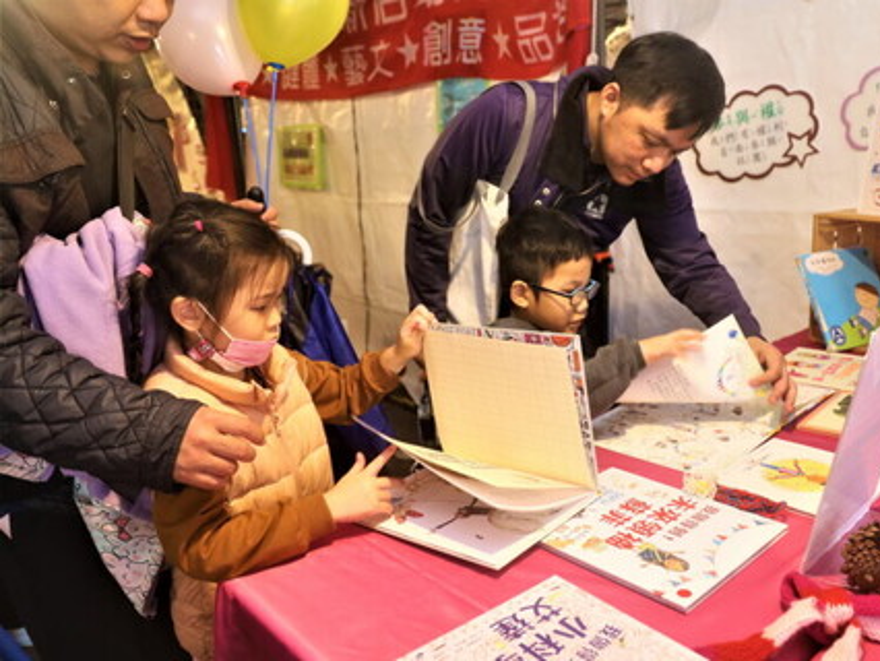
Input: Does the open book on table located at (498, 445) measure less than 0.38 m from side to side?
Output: Yes
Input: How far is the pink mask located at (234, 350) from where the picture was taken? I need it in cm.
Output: About 108.9 cm
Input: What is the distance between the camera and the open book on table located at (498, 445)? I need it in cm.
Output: About 112.9 cm
